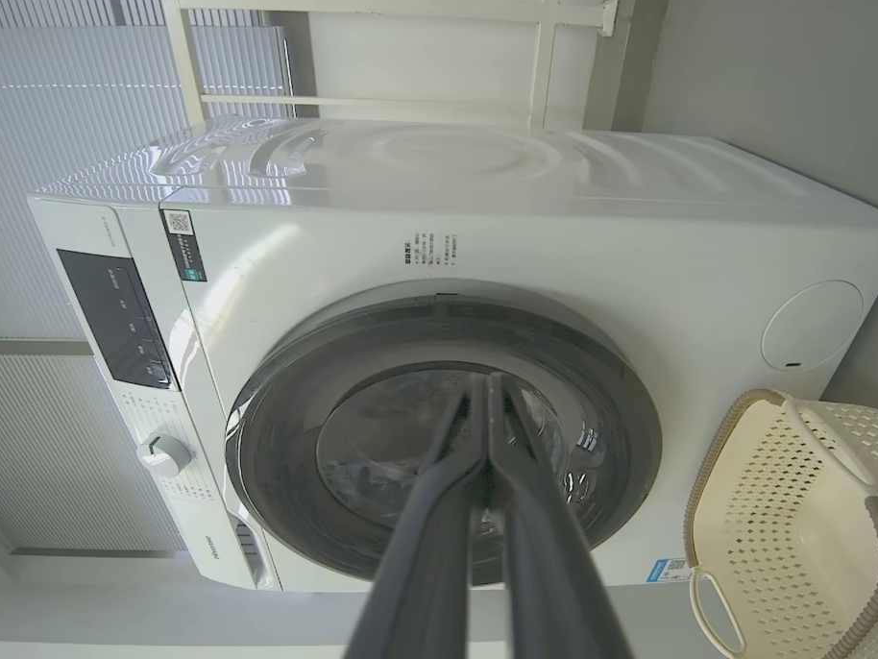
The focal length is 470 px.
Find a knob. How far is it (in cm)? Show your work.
Location: (162, 453)
Edges: (146, 439), (181, 470)
Apparent size = √((181 − 146)² + (470 − 439)²) = 47 px
True size ≈ 4.9 cm
Depth = focal length × true size ÷ apparent size = 470 × 4.9 ÷ 47 = 49.0 cm
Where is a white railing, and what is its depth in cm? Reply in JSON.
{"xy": [551, 13], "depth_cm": 100.7}
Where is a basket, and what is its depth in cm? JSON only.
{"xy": [845, 540], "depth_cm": 51.9}
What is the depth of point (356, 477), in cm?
54.2
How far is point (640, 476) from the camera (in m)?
0.535
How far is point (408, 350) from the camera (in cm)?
41.3
